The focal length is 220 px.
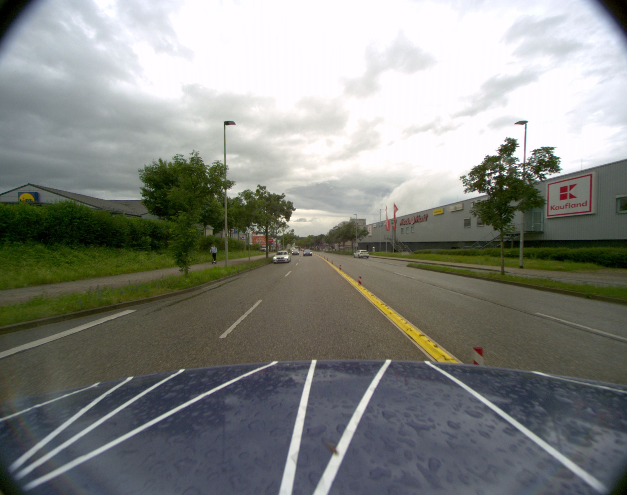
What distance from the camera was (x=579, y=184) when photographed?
22.2m

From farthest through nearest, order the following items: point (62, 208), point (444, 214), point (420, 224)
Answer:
point (420, 224) > point (444, 214) > point (62, 208)

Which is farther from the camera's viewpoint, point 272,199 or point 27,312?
point 272,199

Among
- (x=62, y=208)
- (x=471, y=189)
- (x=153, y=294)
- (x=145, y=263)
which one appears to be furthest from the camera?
(x=145, y=263)

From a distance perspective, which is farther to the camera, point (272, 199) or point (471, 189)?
point (272, 199)

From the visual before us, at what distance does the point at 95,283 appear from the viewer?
1028 cm

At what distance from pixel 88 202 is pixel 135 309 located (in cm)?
3177

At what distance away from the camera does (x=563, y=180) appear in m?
23.5

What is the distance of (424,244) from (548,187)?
25.9 m

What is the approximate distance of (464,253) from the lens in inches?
1062

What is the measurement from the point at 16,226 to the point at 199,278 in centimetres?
1012

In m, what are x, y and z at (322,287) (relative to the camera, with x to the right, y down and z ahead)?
(0.34, 1.58, 9.35)

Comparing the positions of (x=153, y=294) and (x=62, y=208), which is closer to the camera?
(x=153, y=294)

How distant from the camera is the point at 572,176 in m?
22.9

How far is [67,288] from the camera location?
29.8ft

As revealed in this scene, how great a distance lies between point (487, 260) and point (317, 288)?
19.7 m

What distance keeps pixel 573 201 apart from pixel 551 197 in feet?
7.10

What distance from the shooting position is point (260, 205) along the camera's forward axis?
2064 cm

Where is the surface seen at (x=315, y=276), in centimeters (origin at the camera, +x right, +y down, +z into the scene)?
(3, 156, 1279)

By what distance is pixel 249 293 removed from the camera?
338 inches

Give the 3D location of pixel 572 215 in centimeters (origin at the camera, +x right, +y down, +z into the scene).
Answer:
(2669, -358, 2280)

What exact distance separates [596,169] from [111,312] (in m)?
37.1

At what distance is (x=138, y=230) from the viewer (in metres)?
18.7
